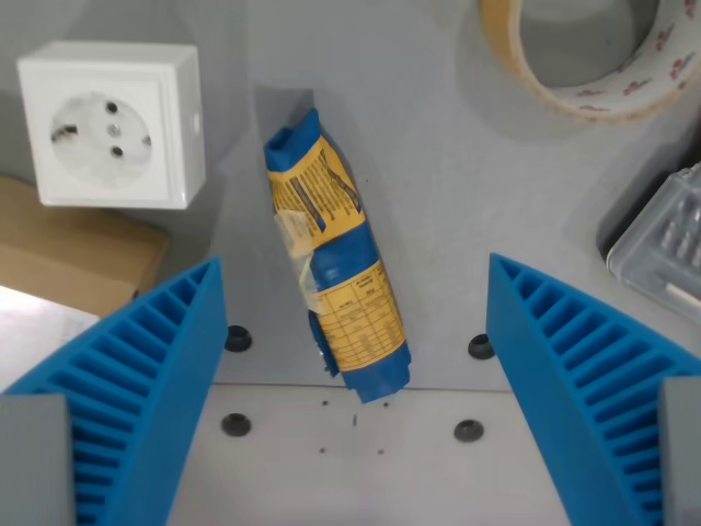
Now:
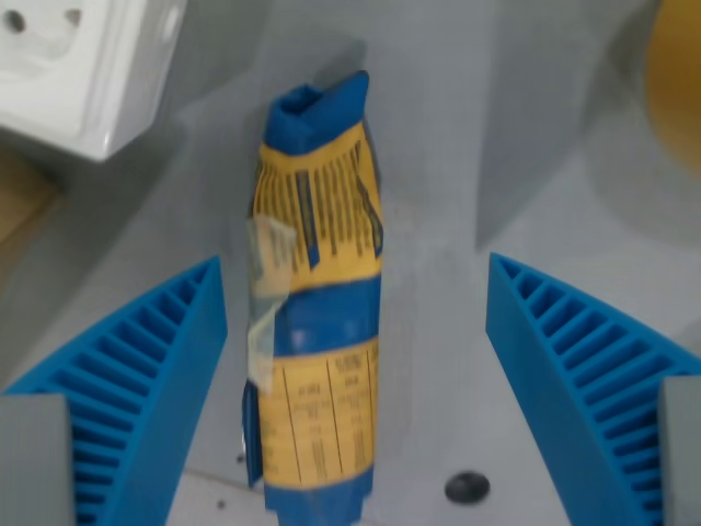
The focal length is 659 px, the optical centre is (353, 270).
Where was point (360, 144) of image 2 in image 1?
[324, 150]
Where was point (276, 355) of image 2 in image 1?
[319, 289]
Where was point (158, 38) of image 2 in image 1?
[192, 133]
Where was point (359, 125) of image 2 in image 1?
[320, 139]
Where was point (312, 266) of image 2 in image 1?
[322, 230]
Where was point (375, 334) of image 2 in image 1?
[376, 259]
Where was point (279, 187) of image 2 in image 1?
[284, 191]
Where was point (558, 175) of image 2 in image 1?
[455, 125]
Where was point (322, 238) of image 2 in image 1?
[322, 211]
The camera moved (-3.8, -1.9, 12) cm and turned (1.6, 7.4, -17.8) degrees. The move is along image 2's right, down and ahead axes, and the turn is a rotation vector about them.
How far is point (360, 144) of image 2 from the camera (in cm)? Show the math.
In image 1: (324, 150)
Lens distortion: small
Without the rotation = (324, 150) rotated by (-1.6, -7.4, 17.8) degrees = (275, 151)
Disparity in x = 275 - 360 = -85 px
Pixels from centre = 275 - 353 = -78 px
Depth = (focal length × move right - pixels from centre × move ahead) / disparity = (659 × (-3.8) - (-78) × 12) / (-85) = (-2504.2 - (-936)) / (-85) = -1568.2 / (-85) = 18.4 cm
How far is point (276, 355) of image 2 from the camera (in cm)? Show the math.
In image 1: (319, 289)
Lens distortion: small
Without the rotation = (319, 289) rotated by (-1.6, -7.4, 17.8) degrees = (227, 283)
Disparity in y = 283 - 355 = -72 px
Pixels from centre = 283 - 270 = 13 px
Depth = (focal length × move down - pixels from centre × move ahead) / disparity = (659 × (-1.9) - 13 × 12) / (-72) = (-1252.1 - 156) / (-72) = -1408.1 / (-72) = 19.6 cm
